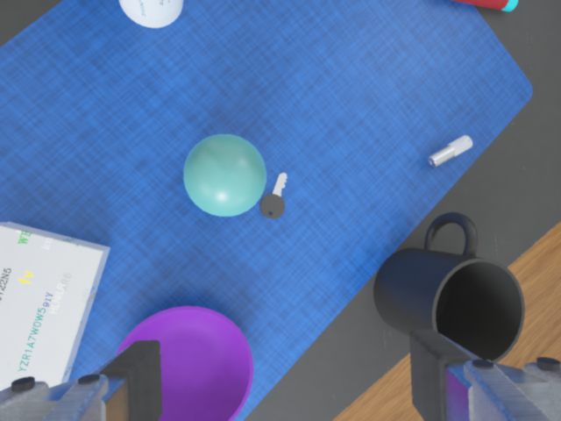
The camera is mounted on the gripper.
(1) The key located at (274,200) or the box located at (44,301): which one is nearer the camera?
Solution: The box.
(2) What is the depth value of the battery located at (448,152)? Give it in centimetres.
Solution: 38.2 cm.
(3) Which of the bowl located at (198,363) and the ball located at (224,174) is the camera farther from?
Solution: The bowl.
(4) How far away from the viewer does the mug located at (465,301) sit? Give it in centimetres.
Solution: 36.8 cm.
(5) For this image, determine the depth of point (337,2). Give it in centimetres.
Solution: 36.9 cm.
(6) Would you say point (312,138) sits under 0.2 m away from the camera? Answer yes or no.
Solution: No.
